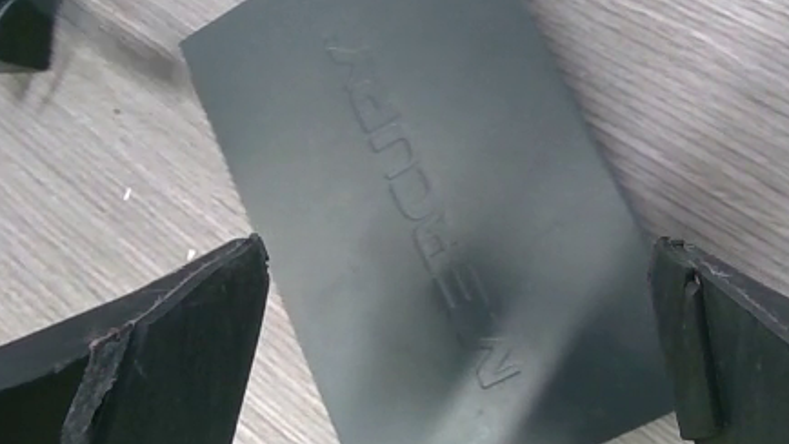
The lateral shift required before the jaws line up with the flat dark grey box located at <435, 215> is 0.3 inches to the left.
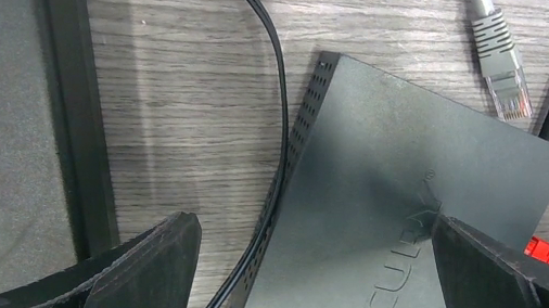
The lateral shift required before the jaws line up with the loose grey plug located at <500, 62> is 2.7 inches to the right.
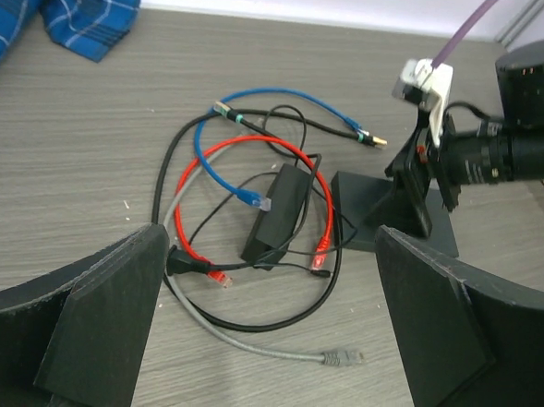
The lateral shift required before the jaws line up with the grey plug located at <341, 358> is 2.6 inches to the right.
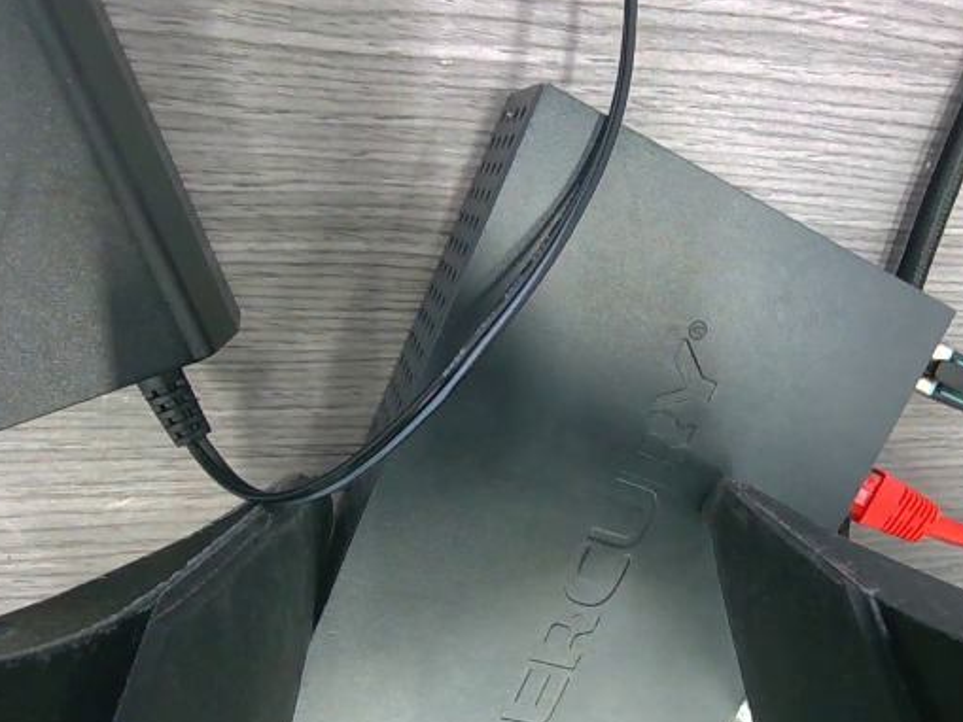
The lateral shift required before the jaws line up with the red plug located at <895, 507> is 3.5 inches to the right.
